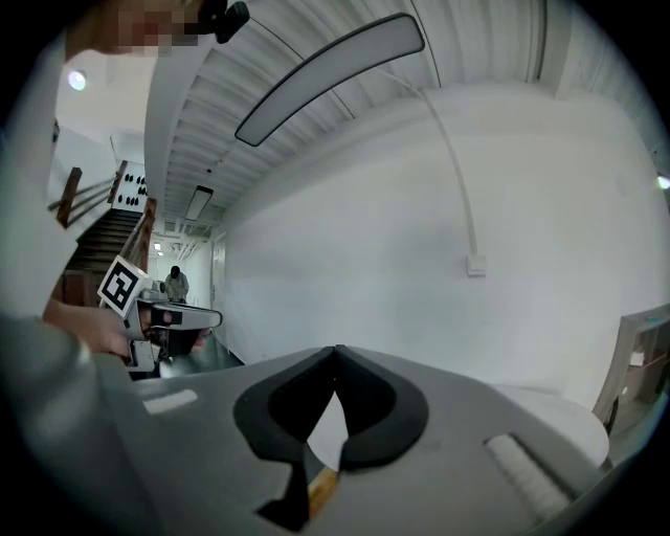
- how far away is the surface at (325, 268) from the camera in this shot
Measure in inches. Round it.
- 43 in
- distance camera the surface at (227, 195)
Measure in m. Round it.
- 2.17 m
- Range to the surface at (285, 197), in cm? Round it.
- 144 cm
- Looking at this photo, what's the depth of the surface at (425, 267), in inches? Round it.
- 29 in
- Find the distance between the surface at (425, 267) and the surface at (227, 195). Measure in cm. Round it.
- 288 cm
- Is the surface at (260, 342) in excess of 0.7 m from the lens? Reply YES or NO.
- YES
